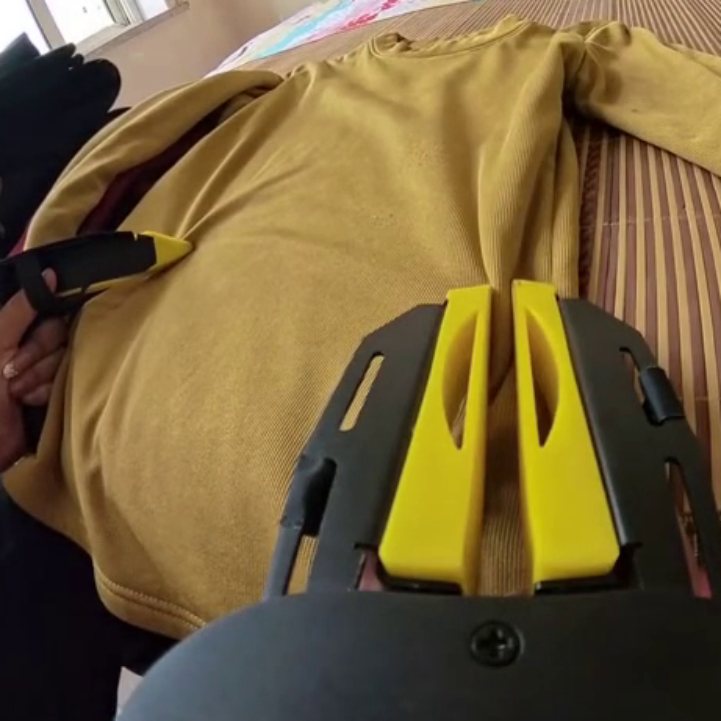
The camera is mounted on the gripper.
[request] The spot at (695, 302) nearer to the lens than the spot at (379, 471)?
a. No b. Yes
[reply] a
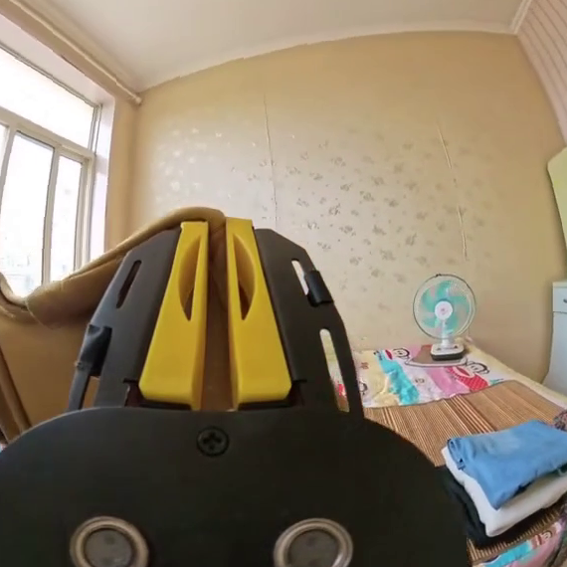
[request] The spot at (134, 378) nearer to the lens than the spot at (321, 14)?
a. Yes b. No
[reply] a
